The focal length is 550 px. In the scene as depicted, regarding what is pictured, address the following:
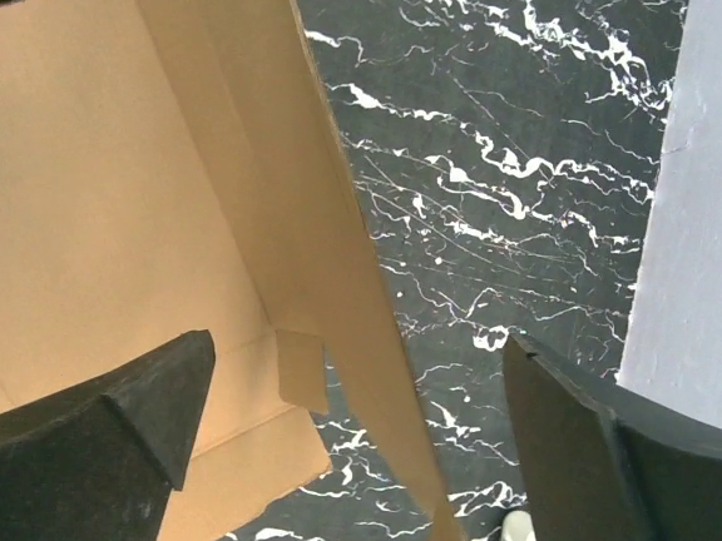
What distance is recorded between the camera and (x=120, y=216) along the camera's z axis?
0.380 m

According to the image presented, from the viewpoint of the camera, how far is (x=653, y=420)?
8.2cm

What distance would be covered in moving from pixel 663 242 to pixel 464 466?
32.3cm

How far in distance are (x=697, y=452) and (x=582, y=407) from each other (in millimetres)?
30

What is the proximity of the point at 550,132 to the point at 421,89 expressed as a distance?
5.82 inches

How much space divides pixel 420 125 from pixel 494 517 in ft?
1.276

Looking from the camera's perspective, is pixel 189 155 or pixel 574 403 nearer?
pixel 574 403

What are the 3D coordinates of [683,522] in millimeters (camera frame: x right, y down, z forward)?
(38, 29, 61)

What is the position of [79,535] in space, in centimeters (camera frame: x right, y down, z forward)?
(-4.4, 4.1, 8.5)

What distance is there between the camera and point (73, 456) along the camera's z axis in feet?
0.272

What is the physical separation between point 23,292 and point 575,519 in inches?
14.73

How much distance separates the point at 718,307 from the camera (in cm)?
50.9

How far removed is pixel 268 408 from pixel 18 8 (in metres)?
0.319

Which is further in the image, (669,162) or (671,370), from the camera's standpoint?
(669,162)

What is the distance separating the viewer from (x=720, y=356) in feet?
1.642

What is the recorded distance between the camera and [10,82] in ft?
1.142

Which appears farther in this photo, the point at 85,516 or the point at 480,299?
the point at 480,299

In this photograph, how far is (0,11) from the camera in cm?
34.1

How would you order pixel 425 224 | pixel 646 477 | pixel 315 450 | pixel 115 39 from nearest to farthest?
pixel 646 477
pixel 115 39
pixel 315 450
pixel 425 224

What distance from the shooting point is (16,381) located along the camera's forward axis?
0.366m

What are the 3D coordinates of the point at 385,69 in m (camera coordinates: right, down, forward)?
(0.021, -0.171, 0.464)

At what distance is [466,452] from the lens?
517mm

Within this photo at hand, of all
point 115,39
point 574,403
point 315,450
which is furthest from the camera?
point 315,450
